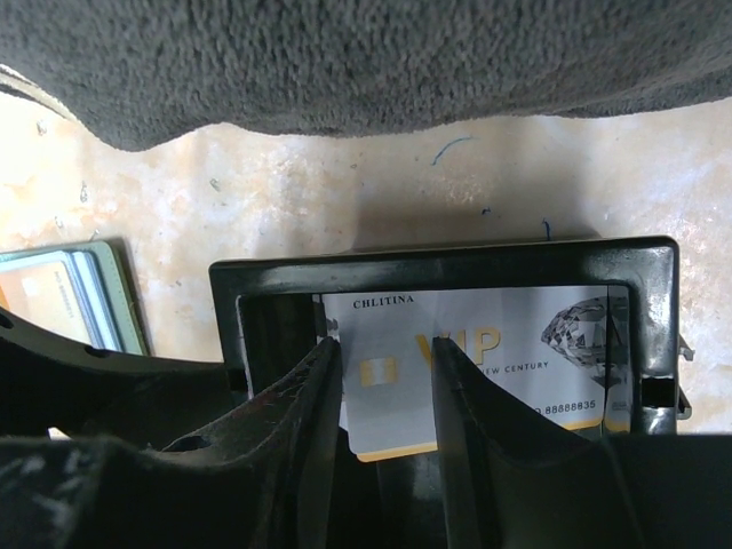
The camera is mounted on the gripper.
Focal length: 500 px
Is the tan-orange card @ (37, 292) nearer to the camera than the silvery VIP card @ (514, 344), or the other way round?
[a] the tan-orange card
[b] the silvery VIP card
b
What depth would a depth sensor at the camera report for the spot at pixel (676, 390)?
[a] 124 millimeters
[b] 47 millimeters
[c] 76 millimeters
a
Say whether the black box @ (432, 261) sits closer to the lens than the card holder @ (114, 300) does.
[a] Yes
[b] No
a
